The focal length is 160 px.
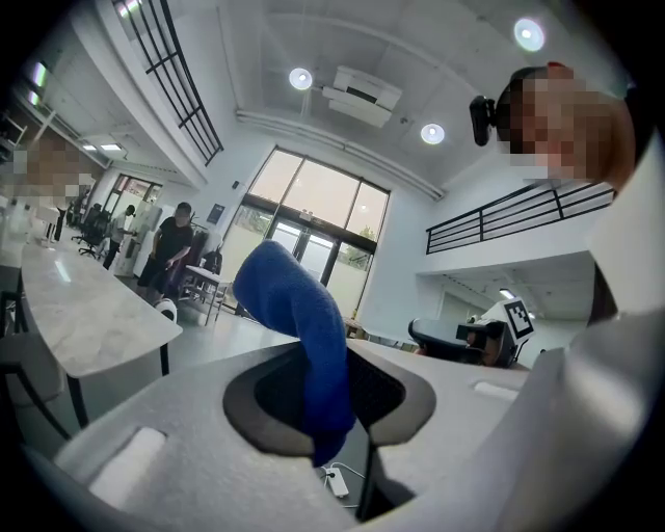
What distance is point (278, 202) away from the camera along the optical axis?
11.488 ft

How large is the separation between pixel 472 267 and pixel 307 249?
3315 mm

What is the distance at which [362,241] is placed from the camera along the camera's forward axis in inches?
146.88

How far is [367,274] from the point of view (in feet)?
12.226

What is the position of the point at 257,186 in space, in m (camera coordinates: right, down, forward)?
(-1.795, -1.892, 3.458)

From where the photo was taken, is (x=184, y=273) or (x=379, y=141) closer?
(x=184, y=273)

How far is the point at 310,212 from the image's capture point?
358.0cm

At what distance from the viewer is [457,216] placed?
287.5cm

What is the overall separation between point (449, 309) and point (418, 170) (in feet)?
13.342

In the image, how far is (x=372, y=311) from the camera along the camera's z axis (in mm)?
3352

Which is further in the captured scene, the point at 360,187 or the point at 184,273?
the point at 360,187

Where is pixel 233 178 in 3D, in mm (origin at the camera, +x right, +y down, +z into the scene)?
(-2250, -1978, 3063)

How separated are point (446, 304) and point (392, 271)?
2.120 m

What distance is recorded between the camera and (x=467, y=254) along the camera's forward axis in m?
2.358

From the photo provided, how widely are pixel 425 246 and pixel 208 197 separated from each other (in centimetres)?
545.9

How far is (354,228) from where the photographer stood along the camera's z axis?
380.2 cm
